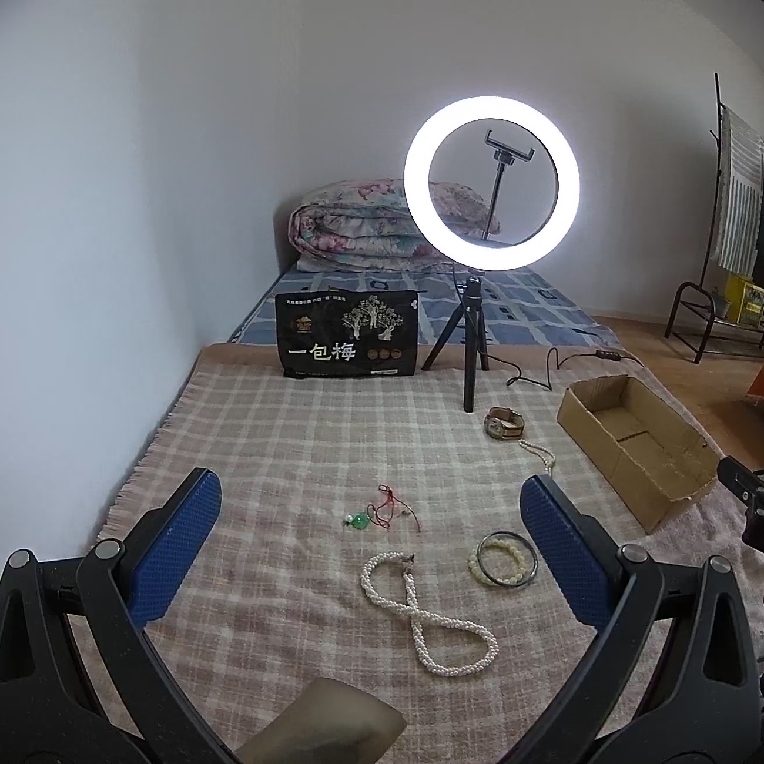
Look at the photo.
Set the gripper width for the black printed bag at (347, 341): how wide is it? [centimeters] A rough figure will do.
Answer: about 15 centimeters
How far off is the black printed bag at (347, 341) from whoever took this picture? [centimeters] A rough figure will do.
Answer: about 60 centimeters
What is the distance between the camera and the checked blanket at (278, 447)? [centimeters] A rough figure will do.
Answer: about 47 centimeters
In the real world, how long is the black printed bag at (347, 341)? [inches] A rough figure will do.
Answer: about 9 inches
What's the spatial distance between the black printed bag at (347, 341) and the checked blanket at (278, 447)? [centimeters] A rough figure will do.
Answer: about 22 centimeters
